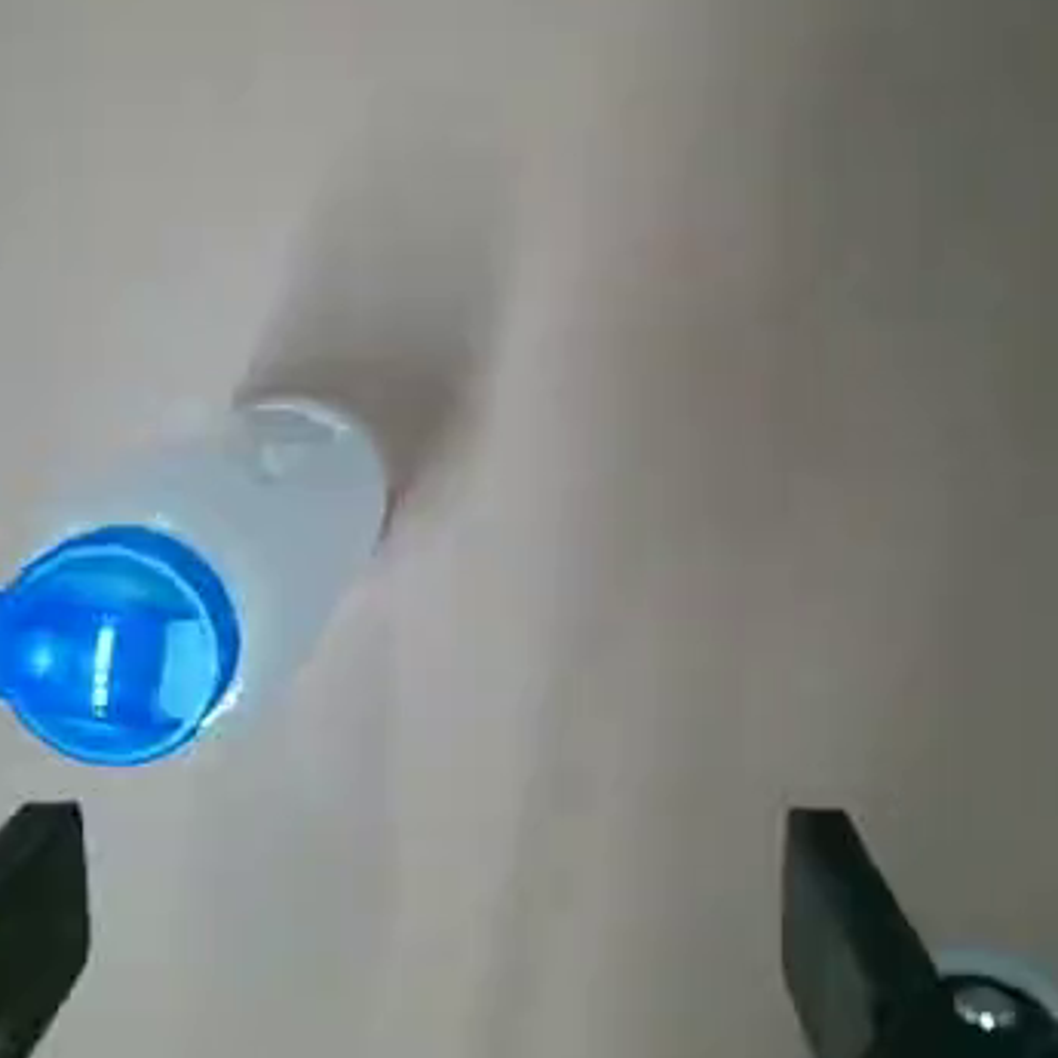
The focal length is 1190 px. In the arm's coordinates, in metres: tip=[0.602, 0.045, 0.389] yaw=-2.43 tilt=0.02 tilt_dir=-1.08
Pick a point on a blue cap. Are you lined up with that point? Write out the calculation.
Blue cap: pixel (93, 642)
Where the gripper would land: (497, 461)
Error right in the image ≈ -0.096 m
Error up in the image ≈ -0.013 m
Image right, in the arm's axes = (cos(yaw), sin(yaw)) = (cos(-2.43), sin(-2.43)) = (-0.757, -0.653)
Image up, in the arm's axes = (-sin(yaw), cos(yaw)) = (0.653, -0.757)
Move = error right × image right + error up × image up = -0.096 × (-0.757, -0.653) + (-0.013) × (0.653, -0.757) = (0.064, 0.073) m
Target = tip + move = (0.602, 0.045) + (0.064, 0.073) = (0.666, 0.118) m
Distance to move = √(0.064² + 0.073²) = 0.097 m
Lined up (within 0.02 m)? 0.097 ≥ 0.02, so no
